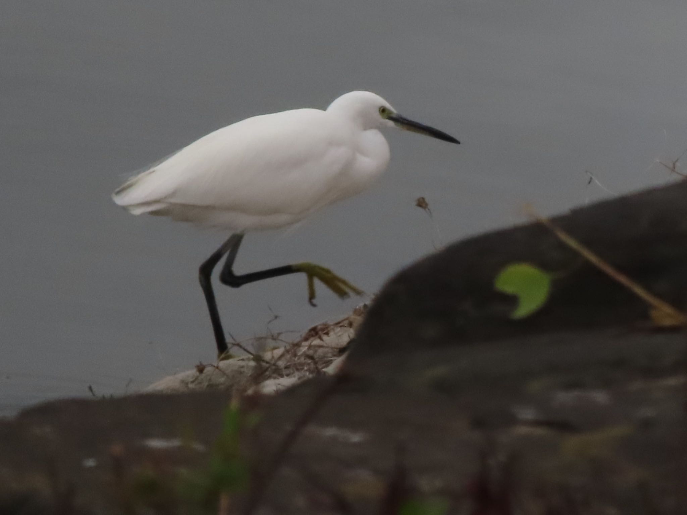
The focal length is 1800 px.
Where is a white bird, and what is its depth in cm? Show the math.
Pixel: (271, 179)
Edges: (131, 212), (444, 132)
Span in the image = sqrt((444 - 131)^2 + (212 - 132)^2) = 323 px
Real span ≈ 36.0 cm
Distance from the camera = focal length * real span / span in the image = 1800 * 36.0 / 323 = 200.6 cm
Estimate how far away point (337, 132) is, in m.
2.03
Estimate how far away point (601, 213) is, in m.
1.16
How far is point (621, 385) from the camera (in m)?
1.06
